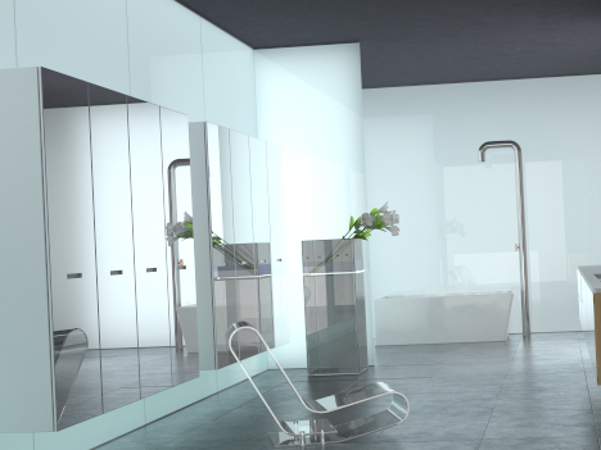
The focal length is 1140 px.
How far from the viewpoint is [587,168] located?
53.7 feet

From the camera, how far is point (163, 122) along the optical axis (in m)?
9.19

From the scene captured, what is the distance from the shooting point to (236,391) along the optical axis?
1153 cm

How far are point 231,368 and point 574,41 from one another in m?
5.76

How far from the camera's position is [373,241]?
1707 cm

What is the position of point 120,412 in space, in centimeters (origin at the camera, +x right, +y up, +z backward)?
(-139, -146, -907)

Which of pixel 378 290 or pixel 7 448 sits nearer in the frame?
pixel 7 448

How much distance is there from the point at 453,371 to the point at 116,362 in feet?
16.9

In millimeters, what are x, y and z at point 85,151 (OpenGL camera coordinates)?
(-1398, 479, -7687)

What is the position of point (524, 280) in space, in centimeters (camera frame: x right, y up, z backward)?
(315, -78, -1583)

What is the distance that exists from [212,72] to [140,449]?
15.6 feet

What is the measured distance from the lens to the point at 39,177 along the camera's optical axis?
711 centimetres

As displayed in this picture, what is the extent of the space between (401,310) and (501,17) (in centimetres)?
511

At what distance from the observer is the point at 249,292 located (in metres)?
11.4

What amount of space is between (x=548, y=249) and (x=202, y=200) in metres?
7.69

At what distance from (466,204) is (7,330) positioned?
34.6 ft

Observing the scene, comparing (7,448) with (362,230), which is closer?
(7,448)

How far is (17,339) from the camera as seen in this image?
7130 mm

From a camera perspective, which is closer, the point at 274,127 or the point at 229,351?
the point at 229,351

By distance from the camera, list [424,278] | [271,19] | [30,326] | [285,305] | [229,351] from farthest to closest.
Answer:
1. [424,278]
2. [285,305]
3. [271,19]
4. [229,351]
5. [30,326]

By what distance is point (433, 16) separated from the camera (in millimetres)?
11913

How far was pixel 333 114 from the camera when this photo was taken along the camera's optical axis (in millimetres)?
13323

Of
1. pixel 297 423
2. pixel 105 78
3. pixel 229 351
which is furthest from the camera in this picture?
pixel 229 351
